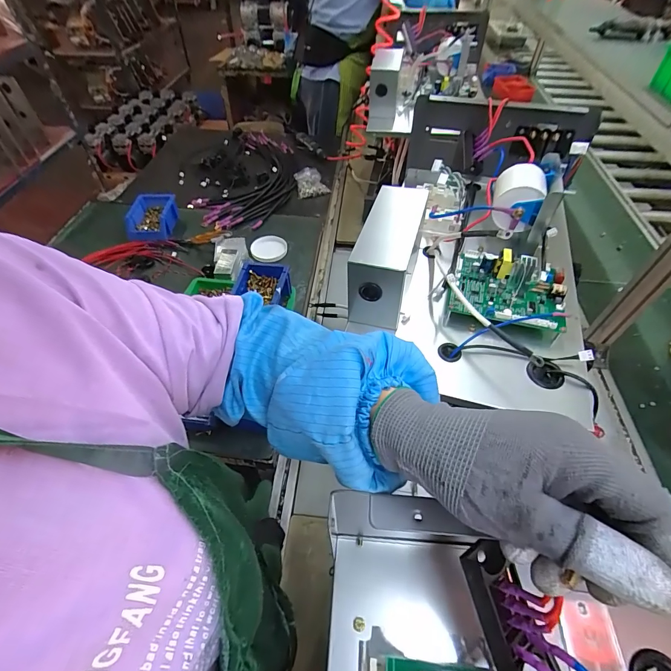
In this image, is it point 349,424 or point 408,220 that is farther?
point 408,220

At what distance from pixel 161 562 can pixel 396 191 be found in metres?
0.52

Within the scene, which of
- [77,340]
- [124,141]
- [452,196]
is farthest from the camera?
[124,141]

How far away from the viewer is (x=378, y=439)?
0.693 feet

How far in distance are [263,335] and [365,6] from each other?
151.0 cm

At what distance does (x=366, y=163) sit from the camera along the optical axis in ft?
4.23

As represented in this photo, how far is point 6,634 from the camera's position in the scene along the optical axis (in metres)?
0.13

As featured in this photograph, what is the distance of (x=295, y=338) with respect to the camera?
28.8 cm

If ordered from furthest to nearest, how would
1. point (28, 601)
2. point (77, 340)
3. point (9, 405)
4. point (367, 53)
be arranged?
point (367, 53) → point (77, 340) → point (9, 405) → point (28, 601)

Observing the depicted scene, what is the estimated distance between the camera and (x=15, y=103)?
1.64m

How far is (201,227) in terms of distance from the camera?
1.08 metres

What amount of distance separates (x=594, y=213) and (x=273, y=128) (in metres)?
1.78

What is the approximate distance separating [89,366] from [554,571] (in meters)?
0.25

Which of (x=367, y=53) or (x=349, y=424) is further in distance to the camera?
(x=367, y=53)

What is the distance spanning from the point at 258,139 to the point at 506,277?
124.5cm

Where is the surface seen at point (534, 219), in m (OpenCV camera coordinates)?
(0.301, -0.175, 0.544)

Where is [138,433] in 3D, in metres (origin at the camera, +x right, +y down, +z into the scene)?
(-0.112, 0.056, 0.204)

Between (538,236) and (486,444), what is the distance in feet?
1.69

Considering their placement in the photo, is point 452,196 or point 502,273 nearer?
point 502,273

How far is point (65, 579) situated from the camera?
0.485 feet

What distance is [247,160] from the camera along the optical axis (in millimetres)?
1309

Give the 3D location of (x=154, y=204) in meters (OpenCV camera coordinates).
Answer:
(-0.530, -0.383, 1.053)

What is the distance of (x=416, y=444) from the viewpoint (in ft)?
0.64
